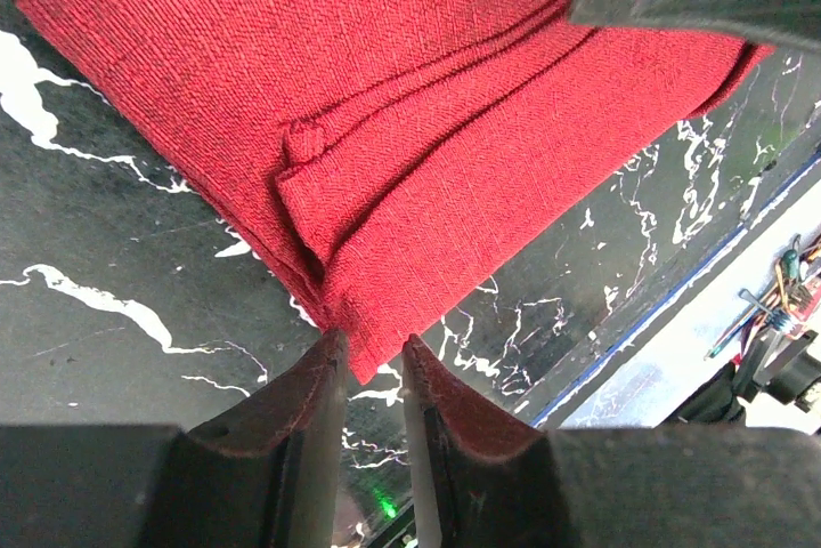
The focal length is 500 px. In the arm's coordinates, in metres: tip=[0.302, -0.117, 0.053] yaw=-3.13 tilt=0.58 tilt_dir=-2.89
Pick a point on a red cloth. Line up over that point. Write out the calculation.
Red cloth: at (390, 131)
Where the gripper would land: (350, 310)
Error right in the image: about 0.022 m
Error up in the image: about 0.051 m
Image right, in the arm's axes = (cos(yaw), sin(yaw)) = (cos(-3.13), sin(-3.13)) = (-1.000, -0.012)
Image up, in the arm's axes = (-sin(yaw), cos(yaw)) = (0.012, -1.000)
Move = error right * image right + error up * image up = 0.022 * (-1.000, -0.012) + 0.051 * (0.012, -1.000) = (-0.021, -0.051) m
Goal = tip + move = (0.302, -0.117) + (-0.021, -0.051) = (0.281, -0.168) m
Length of the move = sqrt((-0.021)^2 + (-0.051)^2) = 0.055 m
Lined up before moving (within 0.02 m)? 0.055 >= 0.02, so no
